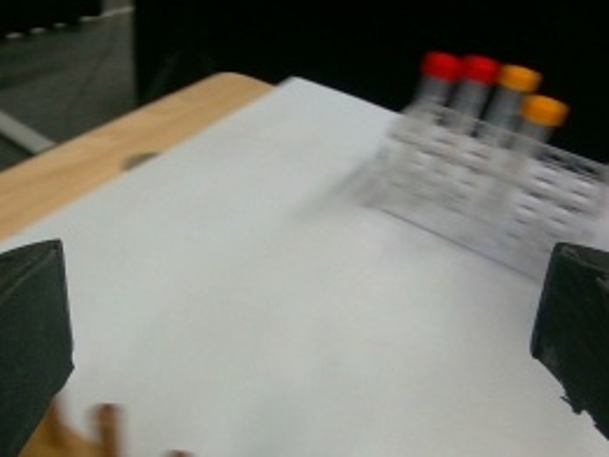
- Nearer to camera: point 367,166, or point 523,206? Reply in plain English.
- Pretty sure it's point 523,206.
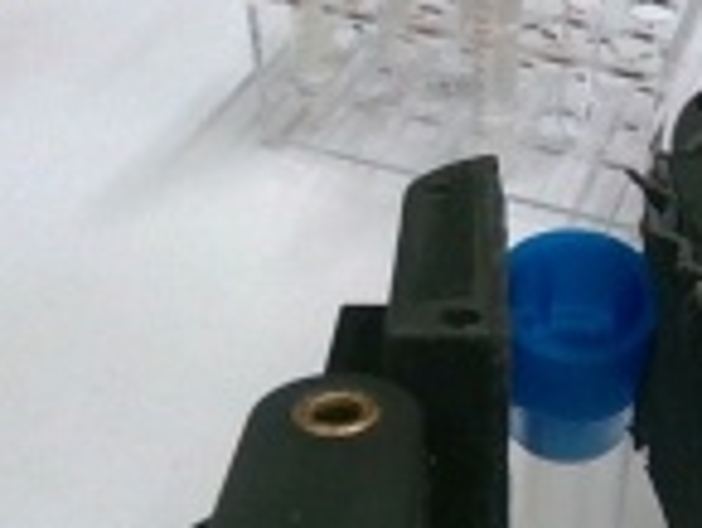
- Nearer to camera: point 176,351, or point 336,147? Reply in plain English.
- Pretty sure it's point 176,351.
